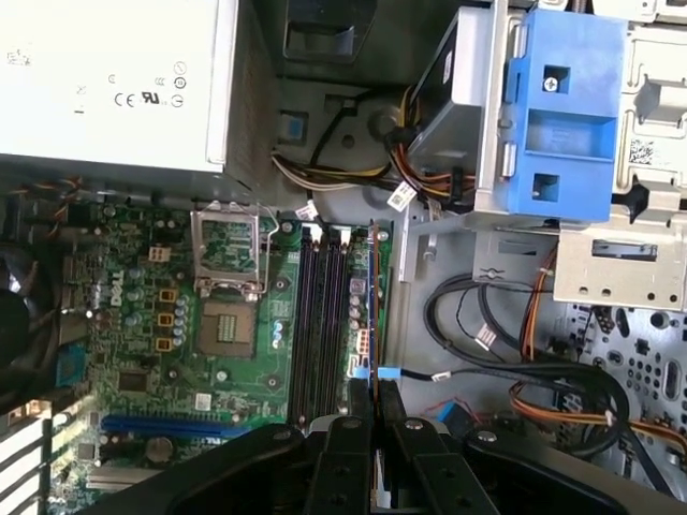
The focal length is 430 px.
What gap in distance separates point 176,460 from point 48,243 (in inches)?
7.24

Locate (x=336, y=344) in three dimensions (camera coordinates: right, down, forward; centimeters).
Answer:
(-0.6, 6.1, 31.7)

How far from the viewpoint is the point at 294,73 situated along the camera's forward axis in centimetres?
31.6

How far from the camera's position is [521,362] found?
330mm

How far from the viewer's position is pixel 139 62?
0.17 metres

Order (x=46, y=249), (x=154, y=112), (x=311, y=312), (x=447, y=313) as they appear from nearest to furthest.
(x=154, y=112), (x=46, y=249), (x=311, y=312), (x=447, y=313)

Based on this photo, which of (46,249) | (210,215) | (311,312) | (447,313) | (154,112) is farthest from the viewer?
(447,313)

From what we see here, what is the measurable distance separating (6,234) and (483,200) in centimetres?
26.4

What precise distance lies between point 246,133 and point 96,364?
0.22 metres

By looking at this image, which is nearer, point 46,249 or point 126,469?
point 46,249

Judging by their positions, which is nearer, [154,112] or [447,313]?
[154,112]

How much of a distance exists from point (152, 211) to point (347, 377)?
190 mm

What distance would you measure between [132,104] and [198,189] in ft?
0.25

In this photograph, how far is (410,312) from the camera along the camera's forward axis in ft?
1.11

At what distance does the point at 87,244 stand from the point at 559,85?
317 millimetres

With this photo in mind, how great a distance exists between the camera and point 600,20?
16.8cm

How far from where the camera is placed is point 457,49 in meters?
0.18

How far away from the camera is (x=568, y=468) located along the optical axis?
91mm

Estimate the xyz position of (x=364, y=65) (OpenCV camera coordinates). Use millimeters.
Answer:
(13, -132, 283)

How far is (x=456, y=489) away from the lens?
0.08 meters

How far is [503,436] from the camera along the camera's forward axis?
0.349 feet

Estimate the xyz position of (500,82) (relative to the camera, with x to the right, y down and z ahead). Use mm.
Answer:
(65, -75, 175)
